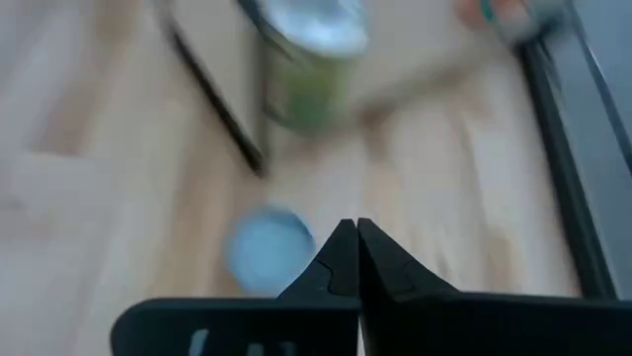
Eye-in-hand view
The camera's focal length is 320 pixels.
Operator: lateral offset of the blue-topped can from the gripper fingers (cm)? Format: JSON Count right as positive.
Robot: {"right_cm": -5}
Operator: Suppose you drive the end effector forward by 20 cm. Would you still come up short of the blue-topped can? Format: JSON
Robot: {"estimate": false}
Operator: tell me up or down in the wrist image to point at the blue-topped can
Format: JSON
Robot: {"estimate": "down"}
